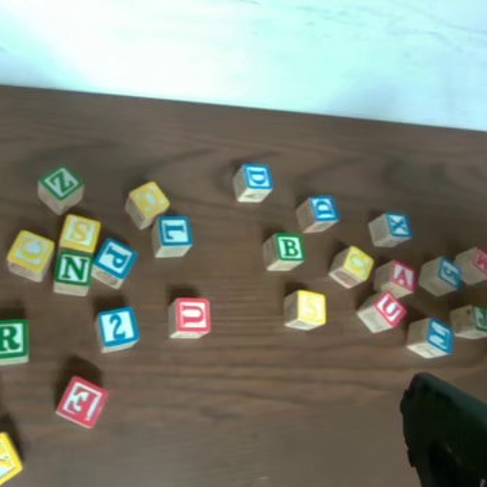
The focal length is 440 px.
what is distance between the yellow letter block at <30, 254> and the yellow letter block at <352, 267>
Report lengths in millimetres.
~318 mm.

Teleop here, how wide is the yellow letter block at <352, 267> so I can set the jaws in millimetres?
~37 mm.

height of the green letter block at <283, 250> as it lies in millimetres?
~31 mm.

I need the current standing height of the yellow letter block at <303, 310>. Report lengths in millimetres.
~32 mm.

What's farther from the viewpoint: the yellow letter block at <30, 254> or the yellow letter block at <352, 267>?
The yellow letter block at <352, 267>.

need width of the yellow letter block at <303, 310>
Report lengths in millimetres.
~39 mm.

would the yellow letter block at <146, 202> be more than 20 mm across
Yes.

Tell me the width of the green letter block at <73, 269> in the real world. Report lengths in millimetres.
~28 mm.

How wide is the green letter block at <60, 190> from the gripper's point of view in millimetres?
~38 mm.

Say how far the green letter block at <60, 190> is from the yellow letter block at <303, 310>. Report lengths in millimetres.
~254 mm.

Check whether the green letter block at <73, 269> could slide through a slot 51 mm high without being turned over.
Yes.

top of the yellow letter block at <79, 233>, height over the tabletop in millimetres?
~31 mm.

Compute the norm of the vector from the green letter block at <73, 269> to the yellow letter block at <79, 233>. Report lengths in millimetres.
~34 mm.

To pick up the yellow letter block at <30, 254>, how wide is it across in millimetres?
~33 mm.

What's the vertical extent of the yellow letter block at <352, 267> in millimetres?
~32 mm.

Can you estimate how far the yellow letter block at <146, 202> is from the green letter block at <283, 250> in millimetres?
~145 mm.

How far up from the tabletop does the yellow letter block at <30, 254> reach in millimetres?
~31 mm.

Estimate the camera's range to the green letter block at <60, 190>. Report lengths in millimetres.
~397 mm.

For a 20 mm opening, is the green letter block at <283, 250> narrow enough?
No.

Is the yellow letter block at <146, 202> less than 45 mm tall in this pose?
Yes.

